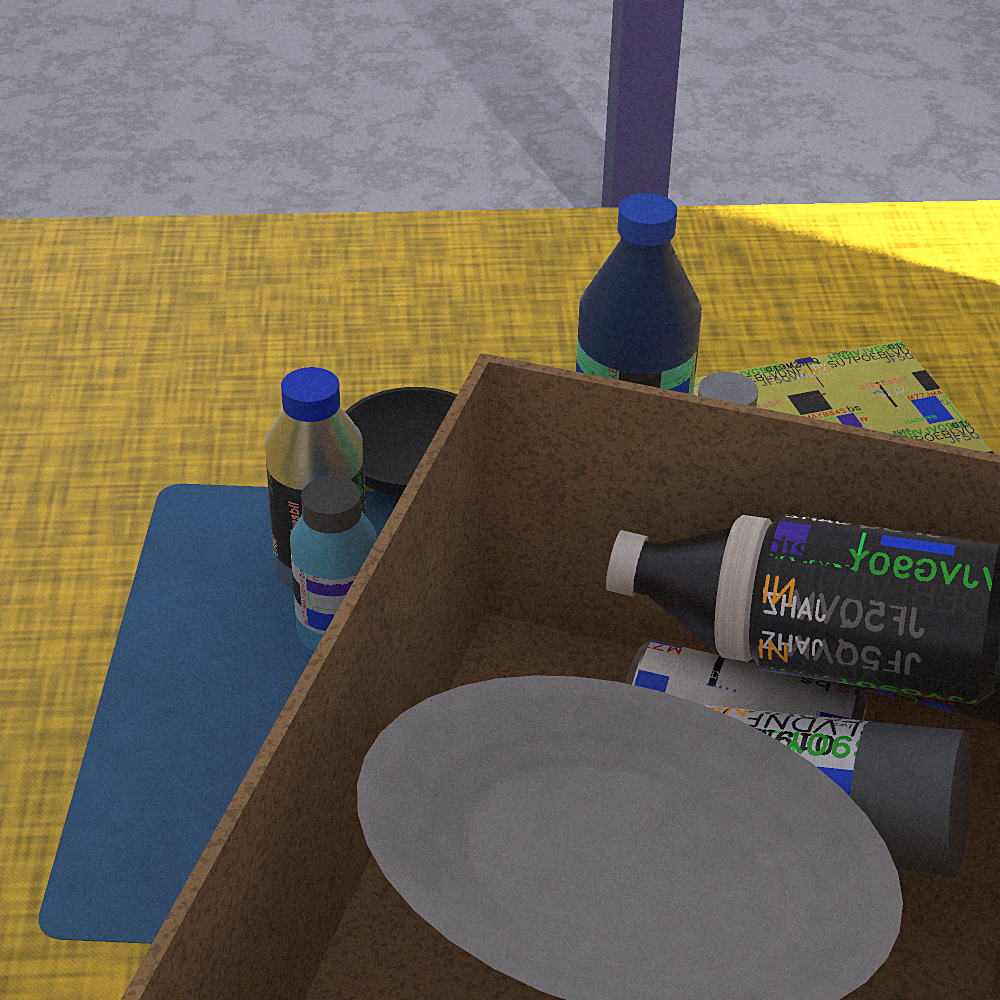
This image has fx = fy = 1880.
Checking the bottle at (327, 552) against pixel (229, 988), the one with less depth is pixel (229, 988).
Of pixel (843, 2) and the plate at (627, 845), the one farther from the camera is pixel (843, 2).
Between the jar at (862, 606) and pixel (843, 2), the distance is 2.399 m.
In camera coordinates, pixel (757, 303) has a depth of 1.254 m.
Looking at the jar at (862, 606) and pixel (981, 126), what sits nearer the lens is the jar at (862, 606).
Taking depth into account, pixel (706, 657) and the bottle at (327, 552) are 0.200 m apart.
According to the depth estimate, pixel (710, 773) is 0.774 m from the camera.
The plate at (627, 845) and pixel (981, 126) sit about 2.170 m from each other.
